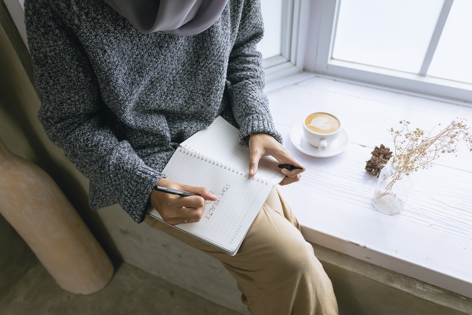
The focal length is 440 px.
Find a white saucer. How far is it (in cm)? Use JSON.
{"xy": [315, 151], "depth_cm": 128.5}
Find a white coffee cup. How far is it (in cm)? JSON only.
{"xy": [321, 129], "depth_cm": 123.5}
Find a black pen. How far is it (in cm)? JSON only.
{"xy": [173, 191], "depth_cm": 91.0}
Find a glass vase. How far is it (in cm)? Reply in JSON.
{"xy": [392, 188], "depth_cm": 112.6}
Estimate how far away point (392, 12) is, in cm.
136.2
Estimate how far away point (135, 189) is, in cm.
94.2
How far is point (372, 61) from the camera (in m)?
1.51
